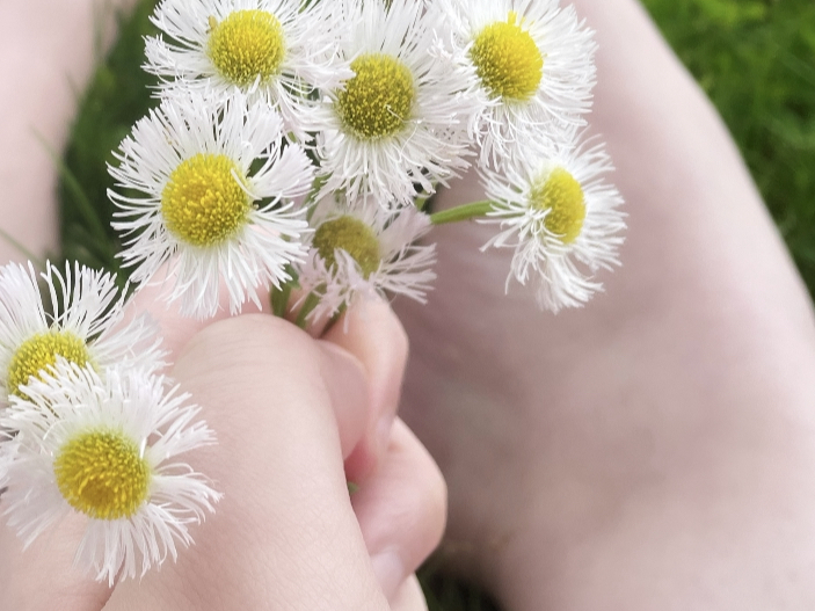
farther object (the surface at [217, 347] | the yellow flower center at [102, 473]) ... The surface at [217, 347].
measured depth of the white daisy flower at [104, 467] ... 0.146 meters.
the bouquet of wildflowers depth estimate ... 0.153 meters.
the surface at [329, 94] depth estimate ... 0.157 meters.
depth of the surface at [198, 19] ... 0.159 meters.
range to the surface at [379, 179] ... 0.153 meters.
